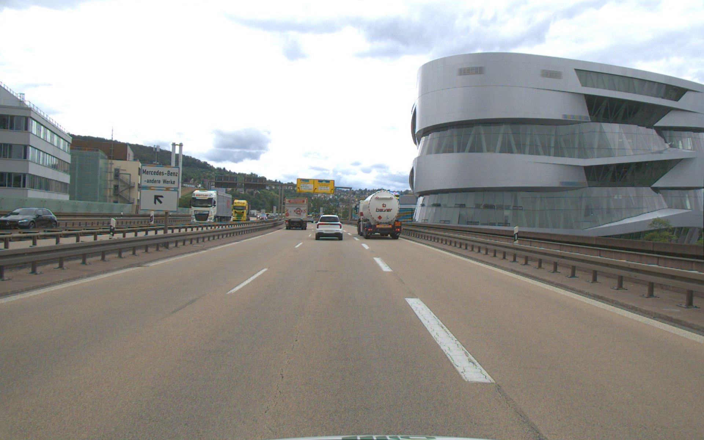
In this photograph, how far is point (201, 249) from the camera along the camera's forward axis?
26207 millimetres

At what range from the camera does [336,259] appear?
21.8m

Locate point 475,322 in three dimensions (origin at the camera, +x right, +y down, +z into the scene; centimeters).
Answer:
(178, 154, 895)

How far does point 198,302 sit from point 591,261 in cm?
905

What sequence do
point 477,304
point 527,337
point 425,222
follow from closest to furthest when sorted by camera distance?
point 527,337 < point 477,304 < point 425,222

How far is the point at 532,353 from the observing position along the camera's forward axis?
6964 millimetres

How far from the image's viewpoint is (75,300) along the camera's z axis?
34.4 feet

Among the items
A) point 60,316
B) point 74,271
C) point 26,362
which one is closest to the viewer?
point 26,362

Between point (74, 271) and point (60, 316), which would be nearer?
point (60, 316)

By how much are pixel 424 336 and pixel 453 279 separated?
757 cm

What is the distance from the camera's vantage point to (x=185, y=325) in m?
8.27

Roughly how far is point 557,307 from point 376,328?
4.02m

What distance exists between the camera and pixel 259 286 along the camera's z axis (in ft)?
42.7

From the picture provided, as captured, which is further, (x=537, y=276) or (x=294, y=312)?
(x=537, y=276)

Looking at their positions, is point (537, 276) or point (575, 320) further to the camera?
point (537, 276)

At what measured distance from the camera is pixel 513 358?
6.65 meters

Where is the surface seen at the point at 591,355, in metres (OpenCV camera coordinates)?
(2.71, 1.54, 6.88)

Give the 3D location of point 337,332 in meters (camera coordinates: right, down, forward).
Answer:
(-0.27, 1.49, 7.99)

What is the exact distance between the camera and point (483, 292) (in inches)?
495

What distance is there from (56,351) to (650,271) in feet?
33.3

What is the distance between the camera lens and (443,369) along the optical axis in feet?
19.8

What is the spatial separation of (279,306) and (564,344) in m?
4.89

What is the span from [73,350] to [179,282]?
7.02 meters
